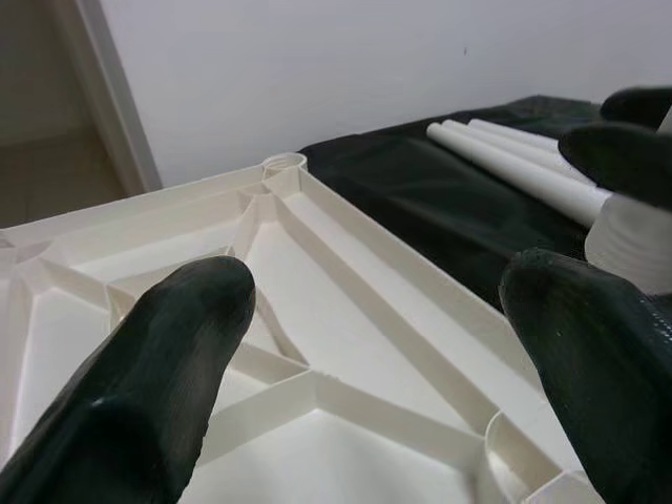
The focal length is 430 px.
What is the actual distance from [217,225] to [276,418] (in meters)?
0.23

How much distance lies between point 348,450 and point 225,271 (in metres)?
0.16

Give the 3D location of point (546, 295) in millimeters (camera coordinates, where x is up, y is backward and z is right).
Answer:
(-9, -82, 41)

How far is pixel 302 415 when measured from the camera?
8.99 inches

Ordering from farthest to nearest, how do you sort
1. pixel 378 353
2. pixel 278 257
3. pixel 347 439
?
1. pixel 278 257
2. pixel 378 353
3. pixel 347 439

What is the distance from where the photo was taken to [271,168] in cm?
47.6

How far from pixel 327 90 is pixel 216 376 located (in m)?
0.51

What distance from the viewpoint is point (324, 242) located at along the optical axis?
14.48 inches

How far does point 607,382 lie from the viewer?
6.4cm

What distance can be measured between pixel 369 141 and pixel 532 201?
238 millimetres

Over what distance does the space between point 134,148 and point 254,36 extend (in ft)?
0.63

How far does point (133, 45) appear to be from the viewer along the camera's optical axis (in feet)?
1.36

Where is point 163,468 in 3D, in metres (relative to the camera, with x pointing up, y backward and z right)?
(-0.033, -0.062, -0.027)

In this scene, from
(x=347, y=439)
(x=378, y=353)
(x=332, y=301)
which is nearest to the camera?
(x=347, y=439)

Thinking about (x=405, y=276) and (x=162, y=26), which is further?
(x=162, y=26)

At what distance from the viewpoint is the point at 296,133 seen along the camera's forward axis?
21.13 inches

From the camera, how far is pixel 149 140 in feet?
1.49

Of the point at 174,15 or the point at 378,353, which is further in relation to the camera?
the point at 174,15

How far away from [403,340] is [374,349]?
0.064 feet

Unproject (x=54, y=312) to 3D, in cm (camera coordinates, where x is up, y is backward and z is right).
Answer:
(-4.7, -30.4, -21.0)

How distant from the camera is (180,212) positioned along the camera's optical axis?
407 mm

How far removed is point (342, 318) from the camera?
0.29 metres

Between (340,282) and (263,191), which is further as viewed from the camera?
(263,191)
